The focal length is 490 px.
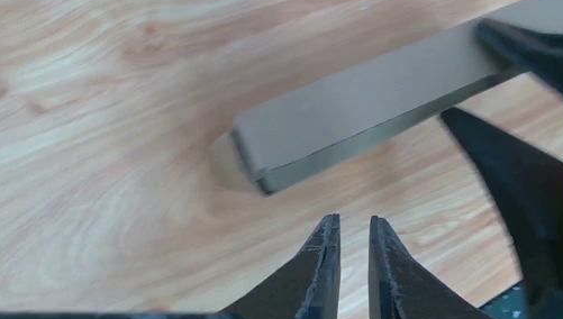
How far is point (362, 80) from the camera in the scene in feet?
0.673

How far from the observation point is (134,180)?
0.314 metres

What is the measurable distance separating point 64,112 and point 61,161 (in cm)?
2.8

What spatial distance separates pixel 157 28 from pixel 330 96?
0.158 m

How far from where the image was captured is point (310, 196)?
339 mm

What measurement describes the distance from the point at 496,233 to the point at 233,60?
245mm

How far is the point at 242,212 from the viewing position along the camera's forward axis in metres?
0.329

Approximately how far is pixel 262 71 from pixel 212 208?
96 mm

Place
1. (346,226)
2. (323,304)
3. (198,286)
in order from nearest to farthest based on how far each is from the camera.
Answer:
1. (323,304)
2. (198,286)
3. (346,226)

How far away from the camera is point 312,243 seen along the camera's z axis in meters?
0.118

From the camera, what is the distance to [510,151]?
0.214m

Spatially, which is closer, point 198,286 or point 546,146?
point 198,286

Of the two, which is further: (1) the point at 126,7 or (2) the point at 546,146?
(2) the point at 546,146

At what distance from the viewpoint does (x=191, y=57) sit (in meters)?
0.321

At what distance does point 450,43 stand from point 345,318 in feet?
0.711

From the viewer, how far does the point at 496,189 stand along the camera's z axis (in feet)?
0.648

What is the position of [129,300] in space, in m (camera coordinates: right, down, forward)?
(-0.091, 0.087, 0.314)

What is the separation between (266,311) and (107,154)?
255 millimetres

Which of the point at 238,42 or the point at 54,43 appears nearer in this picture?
the point at 54,43

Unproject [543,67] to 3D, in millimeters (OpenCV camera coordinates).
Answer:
(101, -36, 174)

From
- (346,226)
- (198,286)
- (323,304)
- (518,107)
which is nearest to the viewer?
(323,304)

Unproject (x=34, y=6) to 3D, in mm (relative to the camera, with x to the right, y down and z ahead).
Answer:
(-139, -87, 301)

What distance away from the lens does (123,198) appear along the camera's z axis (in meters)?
0.313
